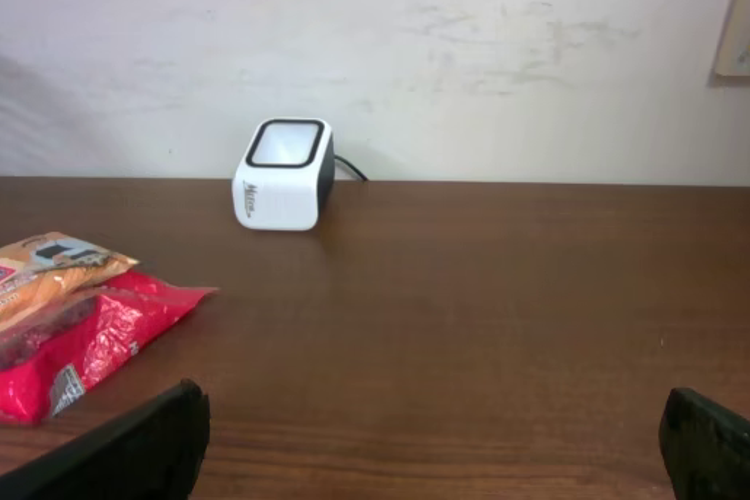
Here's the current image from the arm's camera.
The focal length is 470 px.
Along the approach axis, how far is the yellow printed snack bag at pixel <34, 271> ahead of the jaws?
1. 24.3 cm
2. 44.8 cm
1

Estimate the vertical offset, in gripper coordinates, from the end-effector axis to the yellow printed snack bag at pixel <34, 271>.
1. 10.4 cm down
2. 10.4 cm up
1

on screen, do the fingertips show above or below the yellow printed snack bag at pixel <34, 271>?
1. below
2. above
1

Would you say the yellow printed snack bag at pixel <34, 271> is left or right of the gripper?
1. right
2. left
2

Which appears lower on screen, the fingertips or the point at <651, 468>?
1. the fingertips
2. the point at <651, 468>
2

